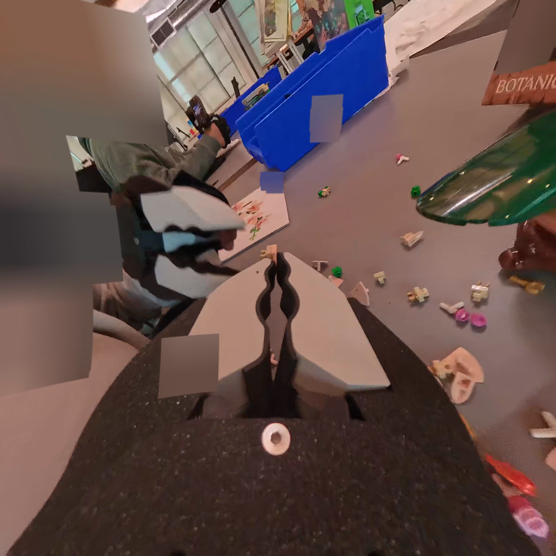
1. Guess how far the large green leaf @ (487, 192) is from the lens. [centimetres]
7.0 cm.
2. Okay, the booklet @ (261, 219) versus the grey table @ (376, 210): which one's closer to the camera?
The grey table.
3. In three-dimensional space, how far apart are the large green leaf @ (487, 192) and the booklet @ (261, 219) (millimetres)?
353 mm.
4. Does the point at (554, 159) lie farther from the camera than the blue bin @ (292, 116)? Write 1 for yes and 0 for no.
0
